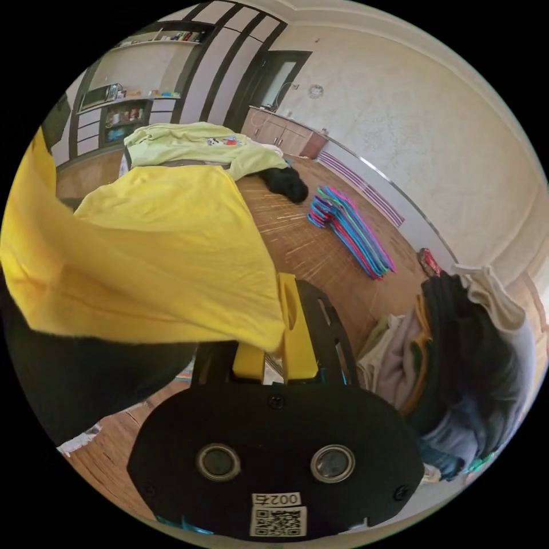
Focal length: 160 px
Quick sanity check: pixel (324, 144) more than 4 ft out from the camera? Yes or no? Yes.
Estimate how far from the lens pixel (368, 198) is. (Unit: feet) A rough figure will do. 6 ft.
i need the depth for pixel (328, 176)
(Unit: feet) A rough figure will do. 5 ft.
